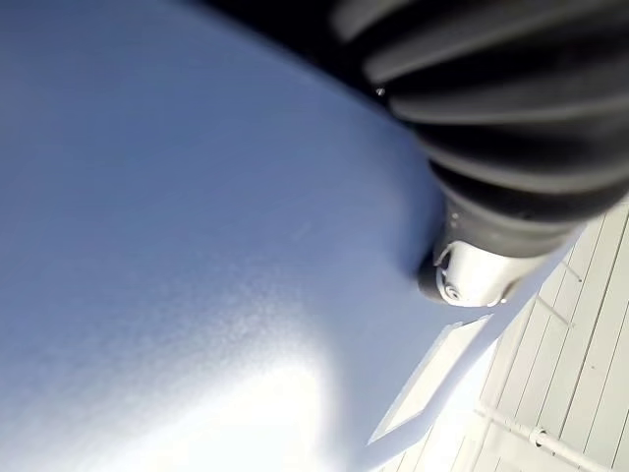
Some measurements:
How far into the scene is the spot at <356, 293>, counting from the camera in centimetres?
9.9 cm
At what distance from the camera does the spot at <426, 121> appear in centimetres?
6.6 cm
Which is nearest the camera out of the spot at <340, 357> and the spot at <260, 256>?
the spot at <260, 256>
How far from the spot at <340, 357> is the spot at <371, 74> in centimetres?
9.2 cm
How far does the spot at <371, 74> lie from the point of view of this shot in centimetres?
6.1 cm
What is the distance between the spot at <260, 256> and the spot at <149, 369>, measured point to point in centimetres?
3.8 cm
